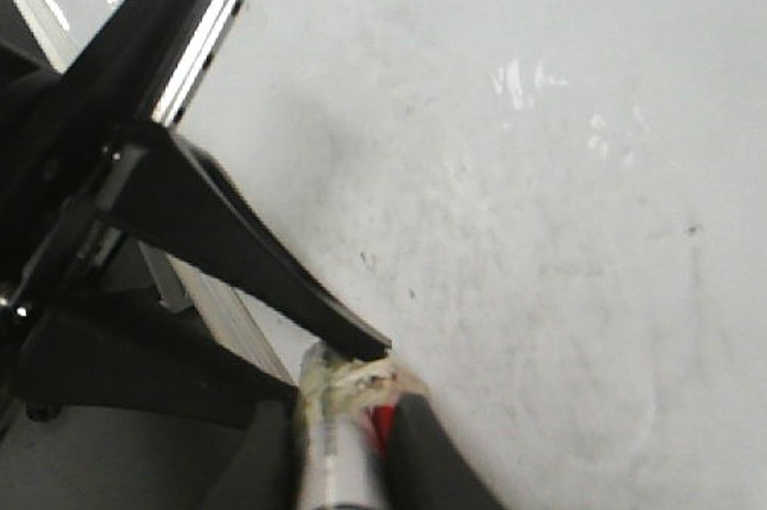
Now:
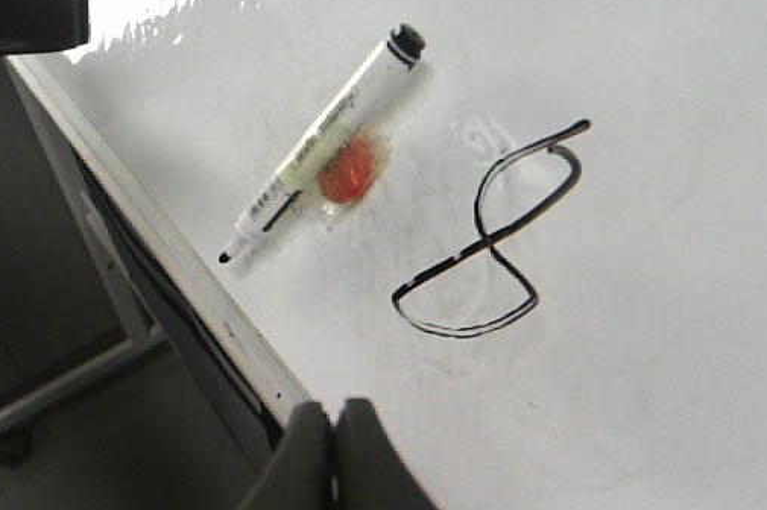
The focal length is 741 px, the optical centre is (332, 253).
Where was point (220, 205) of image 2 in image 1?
hidden
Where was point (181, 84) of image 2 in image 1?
[223, 72]
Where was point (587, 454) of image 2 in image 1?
out of view
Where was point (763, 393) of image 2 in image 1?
out of view
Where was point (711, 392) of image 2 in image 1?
out of view
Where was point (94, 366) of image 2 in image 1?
hidden
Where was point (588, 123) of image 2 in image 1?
out of view
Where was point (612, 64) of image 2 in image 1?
out of view
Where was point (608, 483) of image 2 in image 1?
out of view
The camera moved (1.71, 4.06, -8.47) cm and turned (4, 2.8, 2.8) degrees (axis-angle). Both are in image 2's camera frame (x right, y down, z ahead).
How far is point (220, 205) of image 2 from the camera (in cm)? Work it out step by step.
In image 1: hidden, so can't triangulate
Depth by eye ≈ 38.3 cm
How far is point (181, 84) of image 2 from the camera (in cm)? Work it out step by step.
In image 1: (223, 72)
Lens distortion: small
Corrected for the turn = (223, 72) rotated by (-4, -2.8, -2.8) degrees = (180, 131)
Shift in y = 131 - 84 = 47 px
Pixels from centre = 131 - 253 = -122 px
Depth = (focal length × move down - pixels from centre × move ahead) / shift = (741 × 4.06 - (-122) × (-8.47)) / 47 = (3008.46 - 1033.34) / 47 = 1975.12 / 47 = 42.0 cm
